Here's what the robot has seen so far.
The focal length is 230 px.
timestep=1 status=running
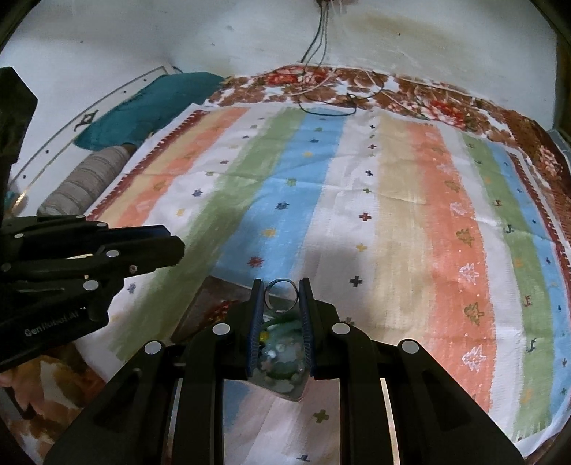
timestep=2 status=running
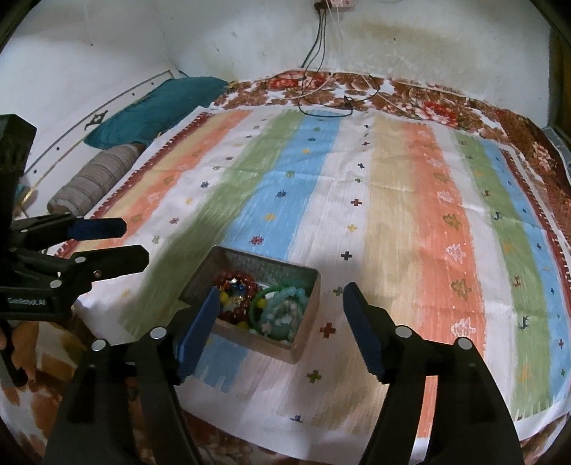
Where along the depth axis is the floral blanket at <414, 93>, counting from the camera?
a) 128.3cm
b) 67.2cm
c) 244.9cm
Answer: b
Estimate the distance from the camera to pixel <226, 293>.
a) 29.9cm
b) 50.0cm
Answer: a
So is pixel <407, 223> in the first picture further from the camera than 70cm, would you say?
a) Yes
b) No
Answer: b
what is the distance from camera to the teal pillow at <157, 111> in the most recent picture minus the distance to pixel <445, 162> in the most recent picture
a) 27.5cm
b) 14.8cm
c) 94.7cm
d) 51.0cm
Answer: a
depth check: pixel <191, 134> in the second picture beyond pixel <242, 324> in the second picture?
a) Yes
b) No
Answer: a
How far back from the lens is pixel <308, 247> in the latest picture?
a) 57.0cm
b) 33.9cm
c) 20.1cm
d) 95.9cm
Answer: b
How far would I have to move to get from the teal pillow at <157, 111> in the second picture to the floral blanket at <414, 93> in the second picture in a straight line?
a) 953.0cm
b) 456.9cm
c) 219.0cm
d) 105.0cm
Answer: d
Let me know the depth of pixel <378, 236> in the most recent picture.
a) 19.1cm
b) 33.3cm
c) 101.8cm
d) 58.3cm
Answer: b
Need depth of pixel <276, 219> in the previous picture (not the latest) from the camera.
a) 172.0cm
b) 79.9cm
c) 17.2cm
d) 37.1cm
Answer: d
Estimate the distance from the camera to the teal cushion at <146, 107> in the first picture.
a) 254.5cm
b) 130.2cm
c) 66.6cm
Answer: c
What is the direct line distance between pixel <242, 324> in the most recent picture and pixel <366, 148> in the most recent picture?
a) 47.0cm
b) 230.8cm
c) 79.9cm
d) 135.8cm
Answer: a
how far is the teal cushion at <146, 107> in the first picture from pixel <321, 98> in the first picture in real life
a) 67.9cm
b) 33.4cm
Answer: a
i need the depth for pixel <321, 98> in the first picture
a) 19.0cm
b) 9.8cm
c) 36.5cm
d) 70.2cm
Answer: d
